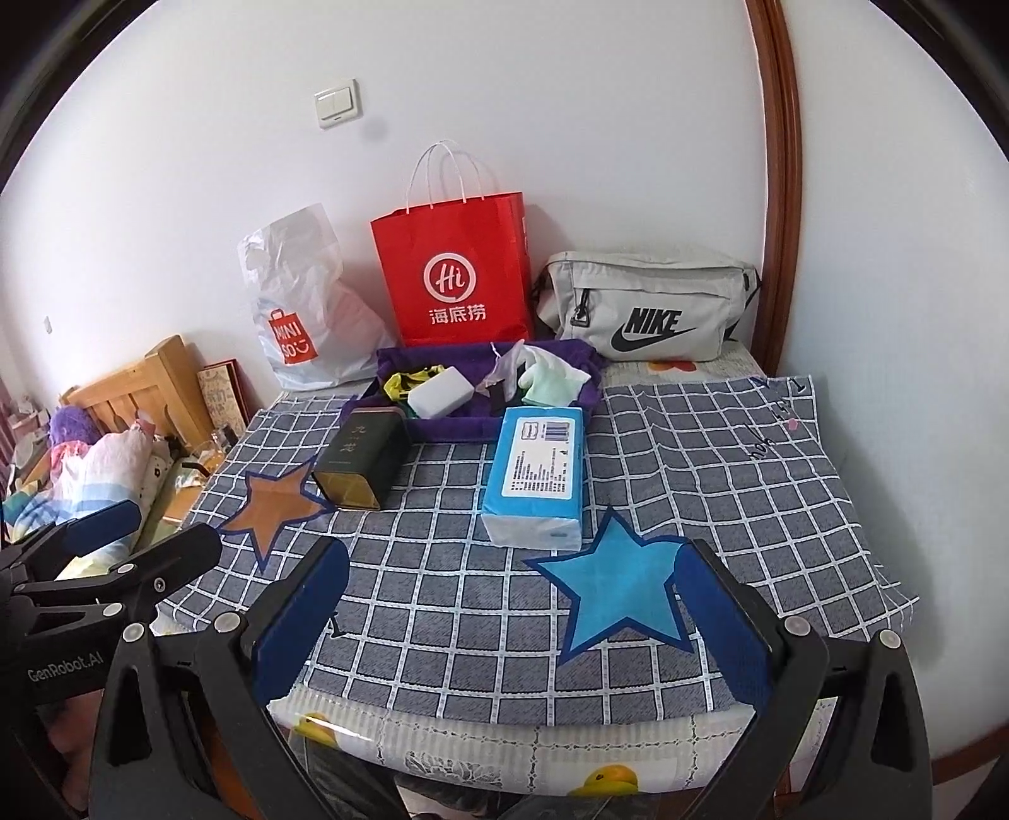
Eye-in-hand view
The real-world width of the blue tissue pack is close to 3.5 inches.
Looking through the camera, the blue tissue pack is about 13.4 inches away.
The scene depth at the red paper bag @ (453, 260) is 22.1 inches.
